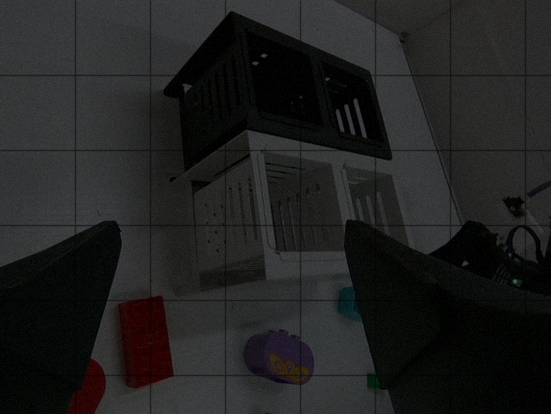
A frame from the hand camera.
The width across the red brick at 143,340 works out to 0.036 m.
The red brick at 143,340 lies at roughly 0.291 m from the camera.
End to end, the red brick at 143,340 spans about 0.063 m.
